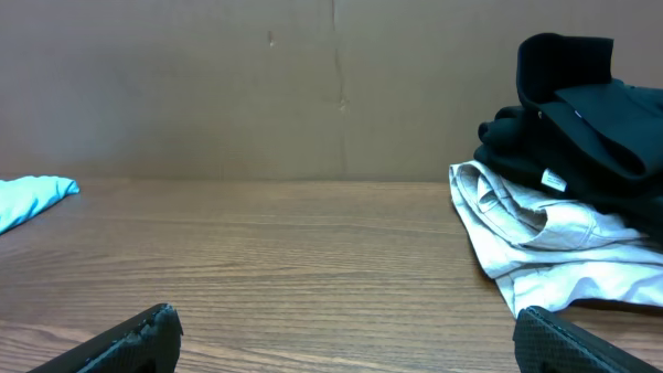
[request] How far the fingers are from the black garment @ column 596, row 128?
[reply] 323 mm.
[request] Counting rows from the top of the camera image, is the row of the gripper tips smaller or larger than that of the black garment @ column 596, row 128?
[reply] Larger.
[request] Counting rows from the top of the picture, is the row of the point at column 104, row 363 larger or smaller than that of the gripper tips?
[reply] Larger.
